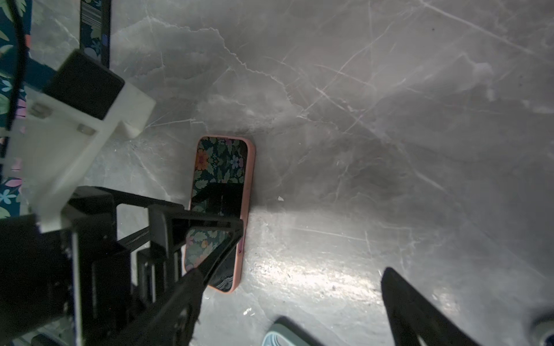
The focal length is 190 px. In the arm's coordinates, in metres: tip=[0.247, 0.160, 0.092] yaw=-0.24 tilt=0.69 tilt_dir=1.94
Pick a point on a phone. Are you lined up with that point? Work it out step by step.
Phone: pixel (226, 154)
Going straight down, the gripper lands at: (327, 237)
Offset right in the image ≈ -0.102 m
Offset up in the image ≈ 0.074 m
Image right, in the arm's axes = (cos(yaw), sin(yaw)) = (cos(-0.24), sin(-0.24)) = (0.971, -0.238)
Image up, in the arm's axes = (-sin(yaw), cos(yaw)) = (0.238, 0.971)
Move = offset right · image right + offset up · image up = -0.102 · (0.971, -0.238) + 0.074 · (0.238, 0.971) = (-0.081, 0.096) m
Goal = tip + move = (0.247, 0.160) + (-0.081, 0.096) = (0.166, 0.256) m
Distance to move = √((-0.081)² + 0.096²) = 0.126 m
Lined up (within 0.02 m)? 0.126 ≥ 0.02, so no
